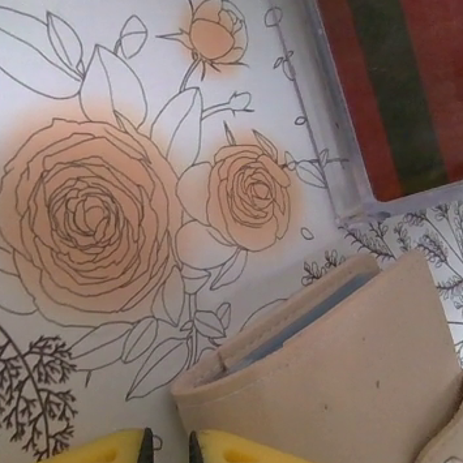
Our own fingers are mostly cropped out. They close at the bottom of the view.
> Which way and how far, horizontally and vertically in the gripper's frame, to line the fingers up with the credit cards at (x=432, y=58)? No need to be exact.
right 6 cm; up 6 cm
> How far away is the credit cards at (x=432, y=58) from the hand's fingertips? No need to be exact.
approximately 11 cm
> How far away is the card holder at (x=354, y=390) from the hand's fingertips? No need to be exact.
approximately 4 cm
